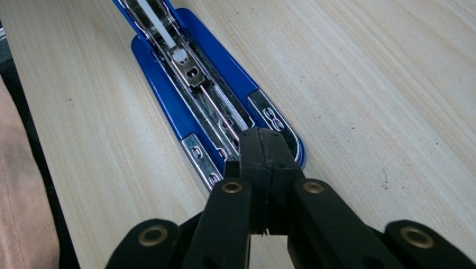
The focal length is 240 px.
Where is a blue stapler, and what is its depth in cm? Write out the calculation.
Pixel: (216, 103)
Endpoints: (163, 109), (237, 65)
Size in pixels = √((237 - 163)² + (109 - 65)²) = 86 px
True size ≈ 5.1 cm
Depth = focal length · true size / size in pixels = 240 · 5.1 / 86 = 14.2 cm
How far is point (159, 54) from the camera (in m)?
0.145
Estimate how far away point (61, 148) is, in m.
0.160
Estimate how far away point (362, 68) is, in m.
0.148
